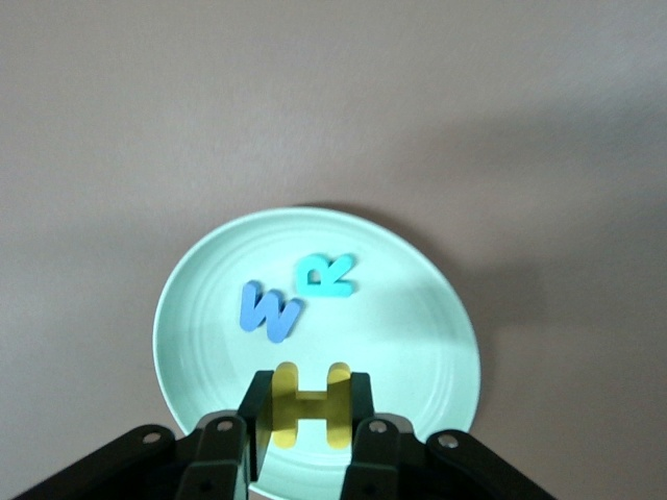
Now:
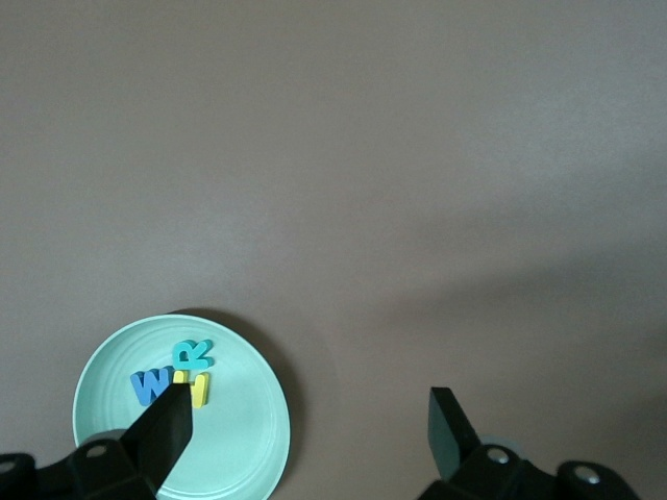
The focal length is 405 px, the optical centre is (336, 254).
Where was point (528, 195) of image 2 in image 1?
out of view
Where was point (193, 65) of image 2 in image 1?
out of view
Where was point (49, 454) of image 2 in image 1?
[122, 380]
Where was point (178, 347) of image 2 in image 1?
[306, 263]
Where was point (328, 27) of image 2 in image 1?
out of view
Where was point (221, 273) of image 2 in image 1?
[380, 148]
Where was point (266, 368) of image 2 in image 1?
[449, 304]
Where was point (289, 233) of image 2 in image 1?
[508, 84]
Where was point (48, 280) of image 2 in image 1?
[108, 145]
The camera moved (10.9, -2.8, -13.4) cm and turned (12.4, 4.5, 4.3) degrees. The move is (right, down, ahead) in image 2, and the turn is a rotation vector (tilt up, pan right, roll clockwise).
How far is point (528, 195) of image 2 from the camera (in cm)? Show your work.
Same point in image 1: out of view, so can't triangulate
Depth ≈ 34.2 cm
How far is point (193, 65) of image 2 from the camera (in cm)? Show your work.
Same point in image 1: out of view, so can't triangulate
Depth ≈ 36.4 cm
